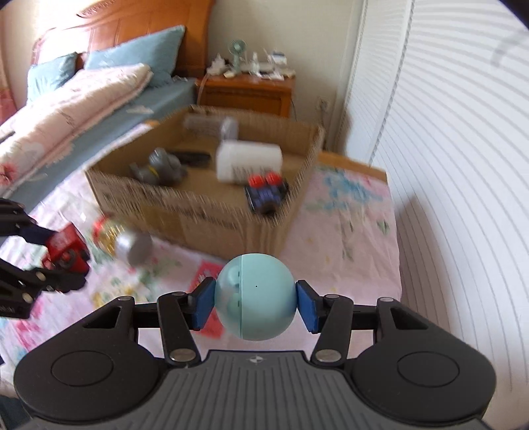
If I'm looking into the lens and want the train moved next to the pale teal ball, do I move it to my right or left?
Answer:
left
Which should a helper touch first if told to work through the objects from left to right in this photo, the train or the pale teal ball?
Answer:
the train
